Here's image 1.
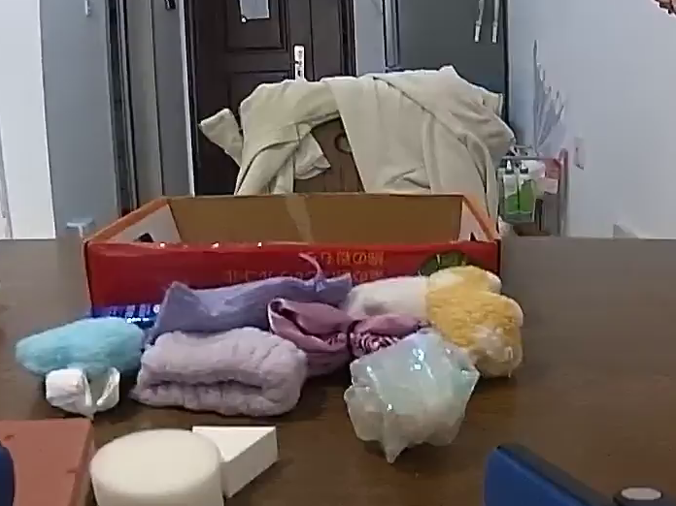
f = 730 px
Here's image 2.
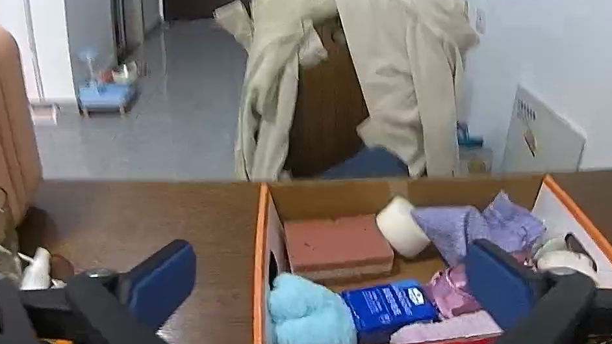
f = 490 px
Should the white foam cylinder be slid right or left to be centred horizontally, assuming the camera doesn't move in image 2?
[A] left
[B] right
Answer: [A] left
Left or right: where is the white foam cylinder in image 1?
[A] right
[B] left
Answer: [B] left
